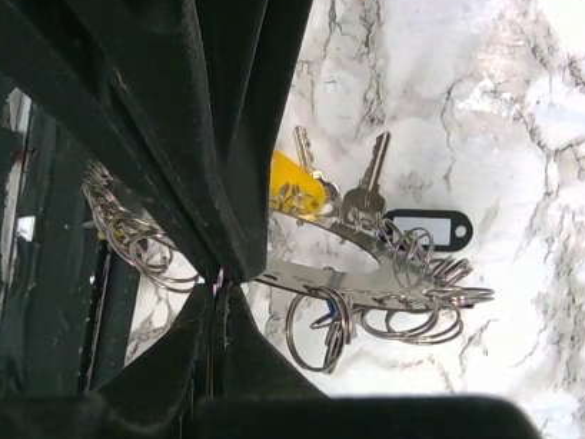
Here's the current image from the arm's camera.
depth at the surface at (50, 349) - 35 centimeters.
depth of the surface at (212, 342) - 10 centimeters.
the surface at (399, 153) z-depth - 30 centimeters.
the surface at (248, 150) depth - 13 centimeters.
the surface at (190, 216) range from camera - 12 centimeters.
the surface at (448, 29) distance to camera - 29 centimeters.
